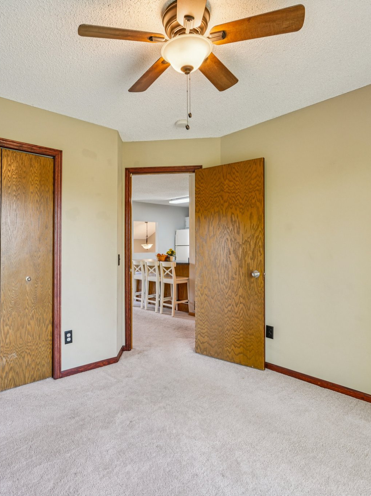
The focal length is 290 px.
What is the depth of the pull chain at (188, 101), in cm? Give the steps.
Edge pixels: (189, 73), (188, 129)
True span ~ 29.0 cm
Span in pixels = sqrt((189 - 188)**2 + (129 - 73)**2) = 56 px
Distance from the camera = focal length * true span / span in pixels = 290 * 29.0 / 56 = 150.2 cm
